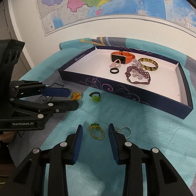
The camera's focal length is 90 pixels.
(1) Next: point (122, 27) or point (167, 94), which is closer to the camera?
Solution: point (167, 94)
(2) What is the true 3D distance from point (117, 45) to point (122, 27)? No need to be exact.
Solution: 0.09 meters
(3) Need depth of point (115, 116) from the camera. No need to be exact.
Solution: 0.14 meters
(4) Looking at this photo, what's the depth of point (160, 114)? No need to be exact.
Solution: 0.12 meters
